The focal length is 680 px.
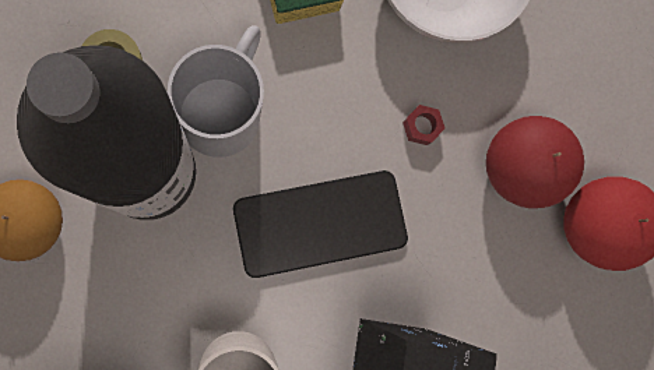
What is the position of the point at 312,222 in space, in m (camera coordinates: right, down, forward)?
(-0.014, 0.035, 0.618)

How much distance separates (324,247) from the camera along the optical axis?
2.023ft

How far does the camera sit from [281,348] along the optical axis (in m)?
0.609

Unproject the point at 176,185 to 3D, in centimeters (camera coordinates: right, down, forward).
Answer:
(-11.3, 0.0, 50.0)

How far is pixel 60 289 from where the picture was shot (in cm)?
58.9

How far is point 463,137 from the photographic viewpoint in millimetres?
654

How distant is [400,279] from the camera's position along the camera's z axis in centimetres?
63.1

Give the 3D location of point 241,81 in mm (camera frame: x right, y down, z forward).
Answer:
(-78, -93, 610)

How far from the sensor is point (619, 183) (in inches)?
23.68

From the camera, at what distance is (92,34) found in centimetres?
59.9

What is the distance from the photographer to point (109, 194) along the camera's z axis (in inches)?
14.99

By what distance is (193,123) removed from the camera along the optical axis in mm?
617
